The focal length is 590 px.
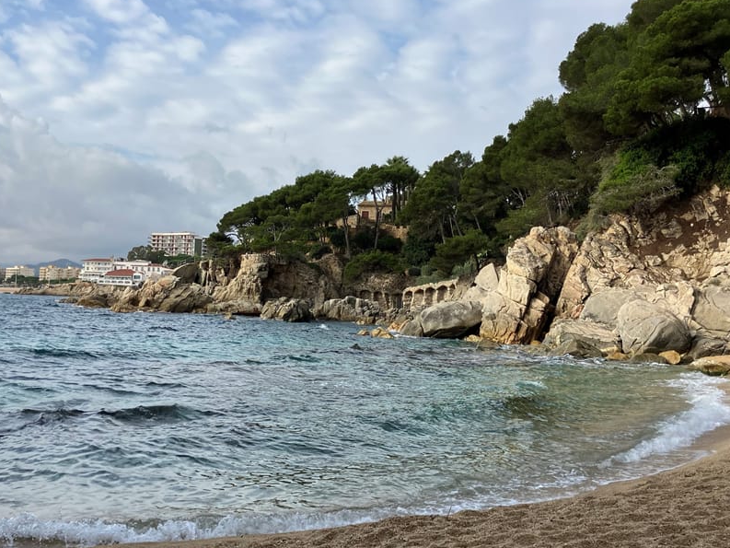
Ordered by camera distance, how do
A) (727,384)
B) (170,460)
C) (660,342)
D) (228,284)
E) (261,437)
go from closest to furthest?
(170,460) < (261,437) < (727,384) < (660,342) < (228,284)

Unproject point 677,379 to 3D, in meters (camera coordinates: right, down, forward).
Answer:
(8.24, 2.79, 15.94)

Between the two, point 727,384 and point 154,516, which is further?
point 727,384

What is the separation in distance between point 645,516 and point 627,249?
2608cm

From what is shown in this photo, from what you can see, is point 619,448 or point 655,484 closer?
point 655,484

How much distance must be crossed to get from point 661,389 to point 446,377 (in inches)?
209

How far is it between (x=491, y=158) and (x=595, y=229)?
18.5 meters

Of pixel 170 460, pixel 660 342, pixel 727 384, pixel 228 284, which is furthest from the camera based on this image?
pixel 228 284

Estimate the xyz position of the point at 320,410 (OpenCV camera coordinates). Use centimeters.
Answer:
(-87, 264, 1142)

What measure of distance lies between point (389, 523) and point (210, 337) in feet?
83.1

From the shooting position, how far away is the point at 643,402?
12311 mm

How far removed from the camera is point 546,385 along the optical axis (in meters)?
14.8

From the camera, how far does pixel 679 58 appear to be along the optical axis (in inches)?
1119

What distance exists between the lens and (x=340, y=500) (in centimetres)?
629

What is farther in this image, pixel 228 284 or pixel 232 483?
pixel 228 284

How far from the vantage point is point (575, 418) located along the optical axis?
10.8m

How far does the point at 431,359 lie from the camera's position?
21683mm

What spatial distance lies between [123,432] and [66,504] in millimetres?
3224

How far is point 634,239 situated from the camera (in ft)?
96.4

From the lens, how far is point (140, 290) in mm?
59046

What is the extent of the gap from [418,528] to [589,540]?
1.33 m

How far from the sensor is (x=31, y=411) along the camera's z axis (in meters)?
10.2

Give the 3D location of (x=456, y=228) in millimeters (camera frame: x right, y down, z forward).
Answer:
(8274, -4126, 54086)
